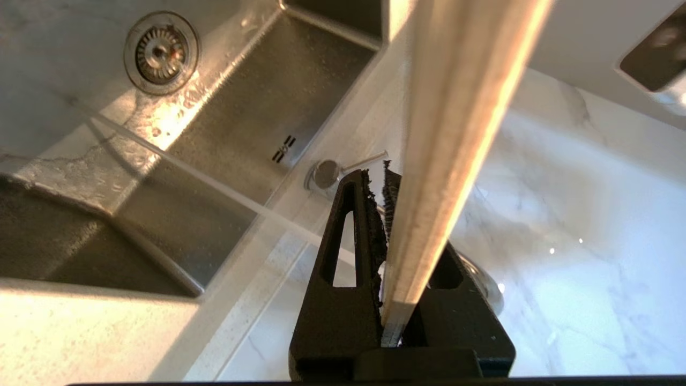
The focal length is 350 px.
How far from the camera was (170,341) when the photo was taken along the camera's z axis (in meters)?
0.438

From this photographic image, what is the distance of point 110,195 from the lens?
0.508 metres

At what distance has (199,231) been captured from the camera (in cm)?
51.5

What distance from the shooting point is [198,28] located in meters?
0.503

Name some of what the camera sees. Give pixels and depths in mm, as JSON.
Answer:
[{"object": "sink", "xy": [241, 123], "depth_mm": 568}]

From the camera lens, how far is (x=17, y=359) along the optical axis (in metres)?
0.257

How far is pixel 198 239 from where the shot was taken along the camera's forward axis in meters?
0.511

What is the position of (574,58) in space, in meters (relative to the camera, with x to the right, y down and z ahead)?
(0.421, -0.247, 0.615)

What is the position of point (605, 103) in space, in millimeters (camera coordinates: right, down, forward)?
(497, -172, 639)

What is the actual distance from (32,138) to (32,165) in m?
0.035

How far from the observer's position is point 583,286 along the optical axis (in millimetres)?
529

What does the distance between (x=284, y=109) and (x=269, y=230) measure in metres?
0.201

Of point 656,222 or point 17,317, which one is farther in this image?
point 656,222

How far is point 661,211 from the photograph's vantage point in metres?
0.558

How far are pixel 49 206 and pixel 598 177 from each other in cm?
83.1

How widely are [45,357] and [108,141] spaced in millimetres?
294

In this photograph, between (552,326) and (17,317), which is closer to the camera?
(17,317)

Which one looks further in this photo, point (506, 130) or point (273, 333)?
point (506, 130)
